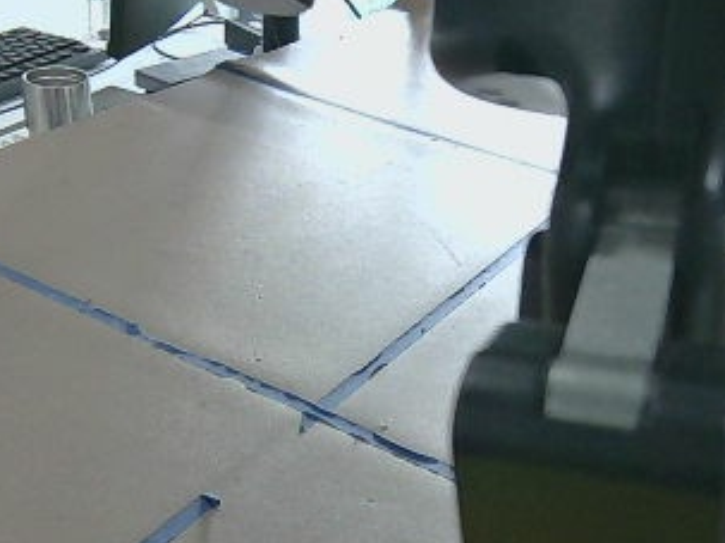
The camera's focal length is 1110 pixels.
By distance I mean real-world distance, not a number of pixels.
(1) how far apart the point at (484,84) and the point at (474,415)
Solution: 57 mm
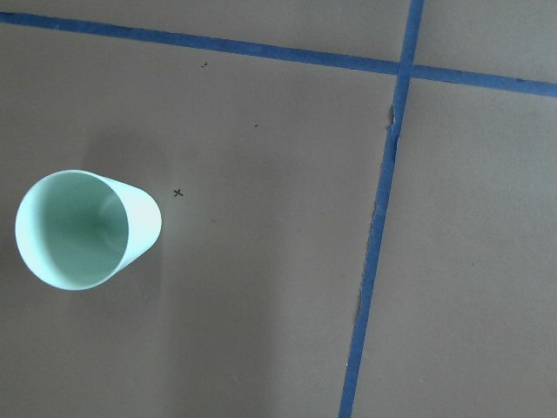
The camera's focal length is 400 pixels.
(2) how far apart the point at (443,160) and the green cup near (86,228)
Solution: 287 mm
